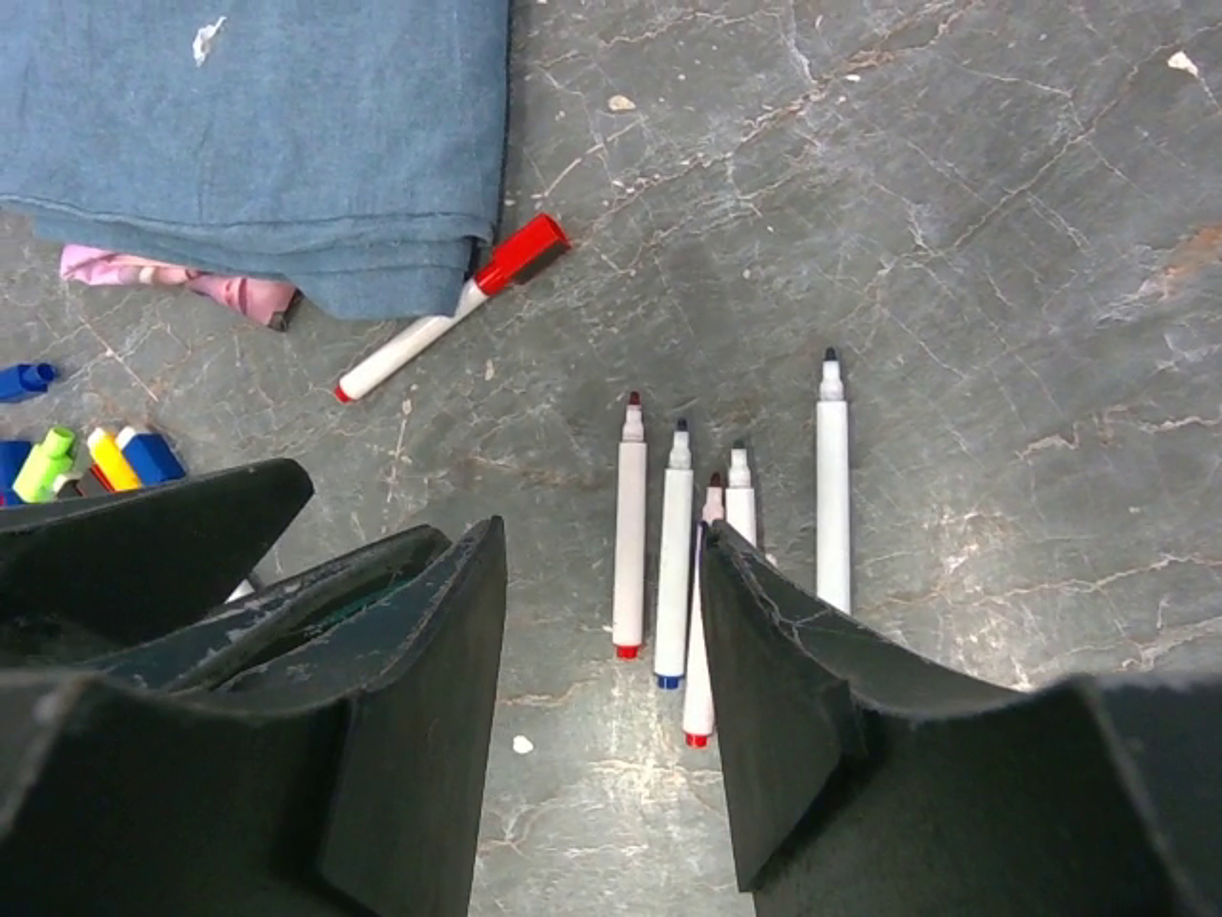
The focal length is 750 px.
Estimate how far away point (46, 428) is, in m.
0.340
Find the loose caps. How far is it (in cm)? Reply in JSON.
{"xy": [113, 461], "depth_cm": 31.1}
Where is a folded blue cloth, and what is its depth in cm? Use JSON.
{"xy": [268, 134], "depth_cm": 25.3}
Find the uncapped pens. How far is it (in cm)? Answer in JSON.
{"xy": [673, 554], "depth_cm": 24.0}
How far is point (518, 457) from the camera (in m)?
0.264
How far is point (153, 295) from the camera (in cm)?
31.9
